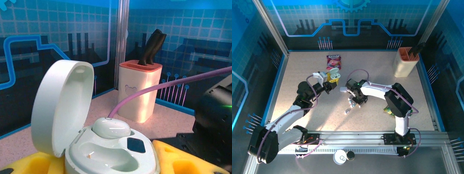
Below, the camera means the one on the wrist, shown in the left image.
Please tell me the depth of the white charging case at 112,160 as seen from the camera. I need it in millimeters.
67mm
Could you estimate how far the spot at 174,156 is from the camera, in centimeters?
6.9cm
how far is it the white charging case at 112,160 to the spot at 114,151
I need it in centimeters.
0.4cm
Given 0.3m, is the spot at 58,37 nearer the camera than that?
no
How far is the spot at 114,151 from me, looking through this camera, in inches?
2.7in
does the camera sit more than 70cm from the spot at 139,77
no
